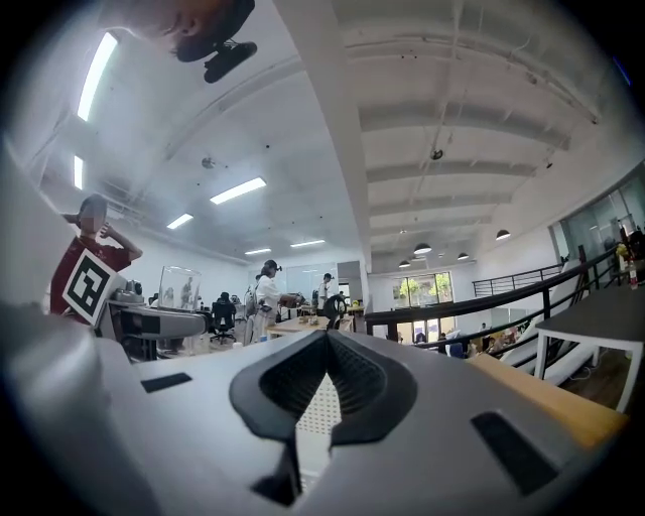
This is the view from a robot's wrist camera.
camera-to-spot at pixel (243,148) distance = 2.25 metres
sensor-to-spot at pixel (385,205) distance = 4.35 metres
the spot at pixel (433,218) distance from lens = 4.70 metres
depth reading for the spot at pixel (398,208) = 4.30 metres
